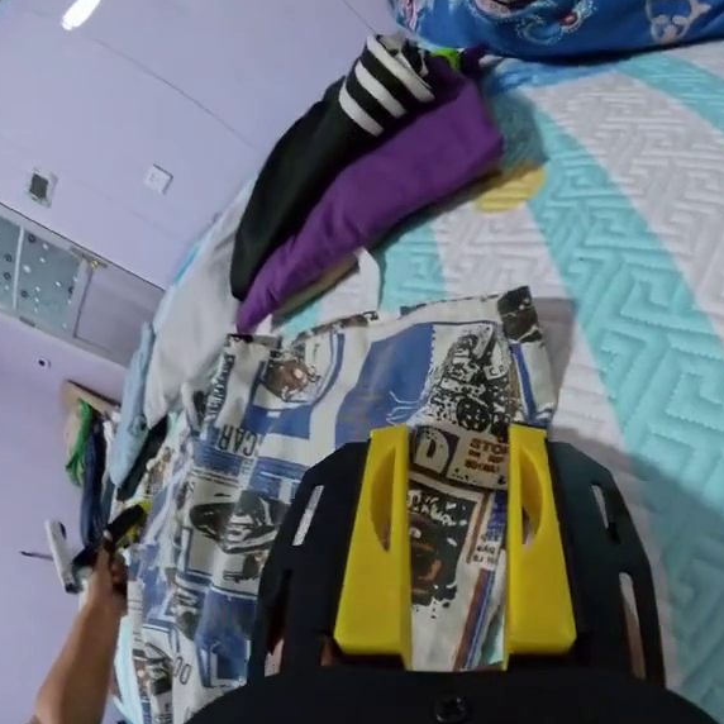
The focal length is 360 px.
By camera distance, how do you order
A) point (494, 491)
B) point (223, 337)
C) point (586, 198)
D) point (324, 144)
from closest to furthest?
point (494, 491), point (586, 198), point (324, 144), point (223, 337)

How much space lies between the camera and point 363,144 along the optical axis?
0.26 meters

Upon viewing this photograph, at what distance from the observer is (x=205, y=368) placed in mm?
444

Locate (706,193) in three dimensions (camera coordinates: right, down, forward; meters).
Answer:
(0.160, -0.099, 0.115)

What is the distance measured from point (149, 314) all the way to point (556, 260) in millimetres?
1984

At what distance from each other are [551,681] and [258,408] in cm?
30.4

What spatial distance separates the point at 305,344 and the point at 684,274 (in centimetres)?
26.3

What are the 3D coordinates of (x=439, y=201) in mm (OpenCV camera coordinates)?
(53, -125, 264)

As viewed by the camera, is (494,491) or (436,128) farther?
(436,128)

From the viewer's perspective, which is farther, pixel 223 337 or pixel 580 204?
pixel 223 337

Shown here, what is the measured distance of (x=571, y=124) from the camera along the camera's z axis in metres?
0.21

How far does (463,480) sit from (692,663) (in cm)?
11.2

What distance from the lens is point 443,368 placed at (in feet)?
0.57

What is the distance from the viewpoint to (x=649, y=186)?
14.2cm

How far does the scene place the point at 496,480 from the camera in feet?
0.40

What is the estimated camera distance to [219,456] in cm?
29.6

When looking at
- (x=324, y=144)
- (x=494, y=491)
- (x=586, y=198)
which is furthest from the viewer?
(x=324, y=144)

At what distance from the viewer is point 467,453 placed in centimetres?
13.4

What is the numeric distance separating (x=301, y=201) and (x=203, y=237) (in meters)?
1.24

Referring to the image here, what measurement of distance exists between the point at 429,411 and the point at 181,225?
1527 mm

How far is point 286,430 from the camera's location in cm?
26.0

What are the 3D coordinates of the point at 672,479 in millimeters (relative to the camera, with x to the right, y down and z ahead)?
(107, 37, 87)
